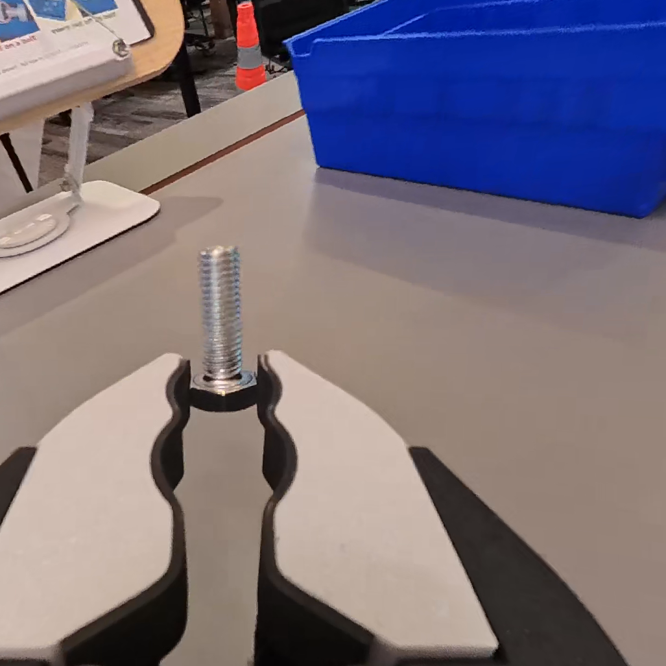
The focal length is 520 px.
Prompt: From where this photo was taken, how far away is the point at (56,320), in centimeters? Tell me briefly.
Response: Measured from the camera, the point at (56,320) is 34.6 centimeters away.

Prompt: From where this photo was taken, how far away is the point at (415,40), in centimeters? Tell me briefly.
Response: Measured from the camera, the point at (415,40) is 38.1 centimeters away.

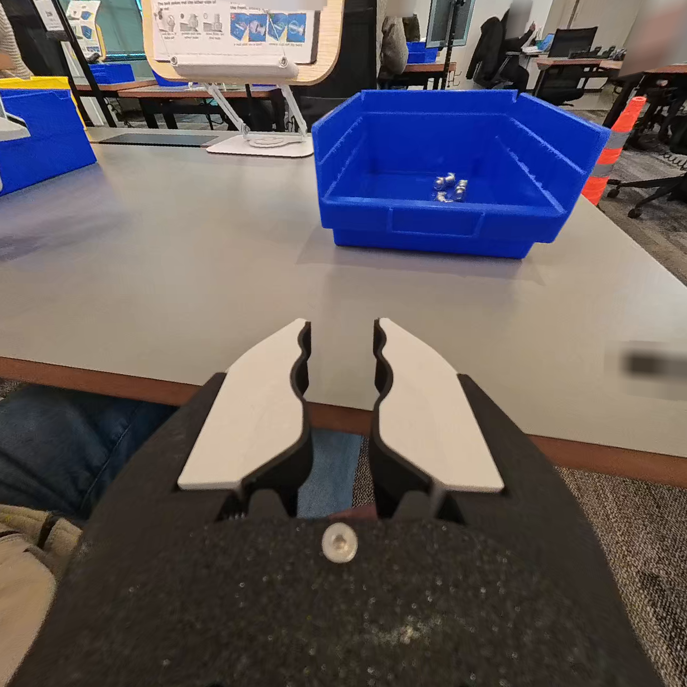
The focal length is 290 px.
Prompt: From where this photo was taken, how far away is the point at (189,607), in centimeters? Tell me briefly.
Response: Measured from the camera, the point at (189,607) is 4.2 centimeters away.

Prompt: From where this photo was taken, how far away is the point at (312,298), in centimeters? Tell me briefly.
Response: Measured from the camera, the point at (312,298) is 24.0 centimeters away.

